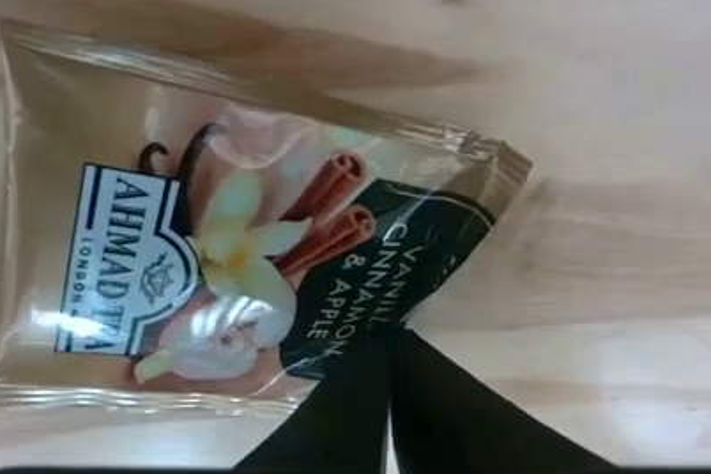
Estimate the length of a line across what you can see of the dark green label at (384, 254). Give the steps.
Real size: about 4.0 cm
Opposite edges: (282, 357), (447, 192)
Size in the image = sqrt((447 - 282)^2 + (357 - 192)^2) = 233 px
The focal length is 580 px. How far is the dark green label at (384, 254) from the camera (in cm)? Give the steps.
Distance = focal length * real size / size in the image = 580 * 4.0 / 233 = 10.0 cm
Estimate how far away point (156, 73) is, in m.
0.076
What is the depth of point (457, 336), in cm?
11.4
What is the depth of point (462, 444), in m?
0.064
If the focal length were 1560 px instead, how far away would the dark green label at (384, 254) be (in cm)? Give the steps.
Distance = focal length * real size / size in the image = 1560 * 4.0 / 233 = 26.8 cm
